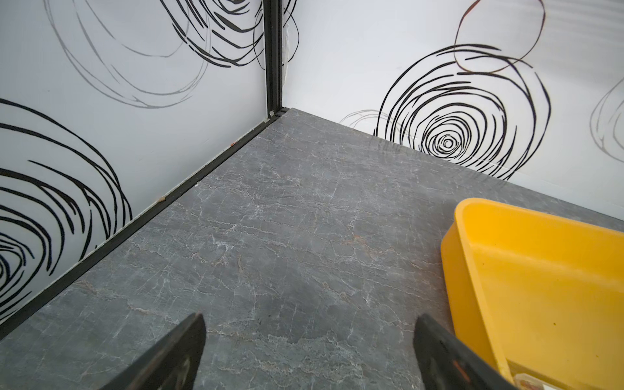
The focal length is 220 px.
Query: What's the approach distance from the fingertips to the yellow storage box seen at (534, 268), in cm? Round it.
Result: Something like 16 centimetres.
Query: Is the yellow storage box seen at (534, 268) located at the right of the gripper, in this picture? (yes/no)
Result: Yes.
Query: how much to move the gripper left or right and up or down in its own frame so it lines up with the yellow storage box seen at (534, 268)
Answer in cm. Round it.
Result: You'd move 31 centimetres right and 13 centimetres down.
